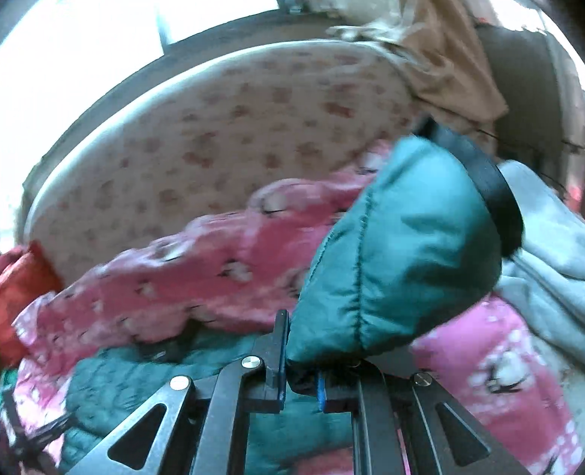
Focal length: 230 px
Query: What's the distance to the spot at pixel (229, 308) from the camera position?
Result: About 0.351 m.
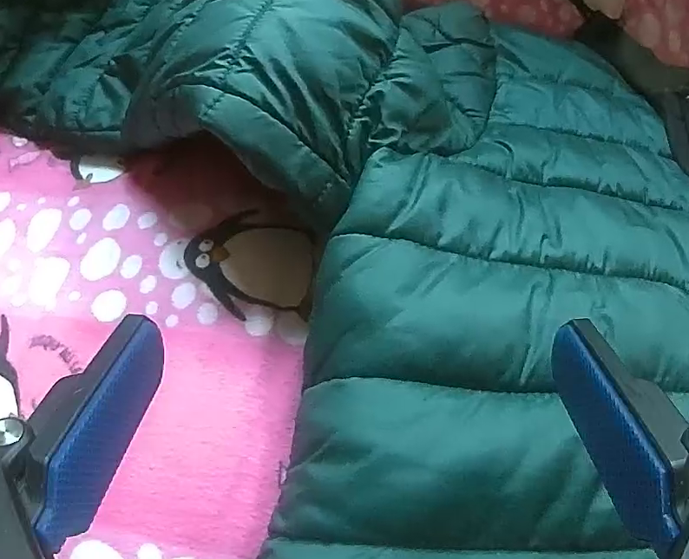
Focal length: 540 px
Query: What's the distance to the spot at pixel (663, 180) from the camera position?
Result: About 0.220 m.
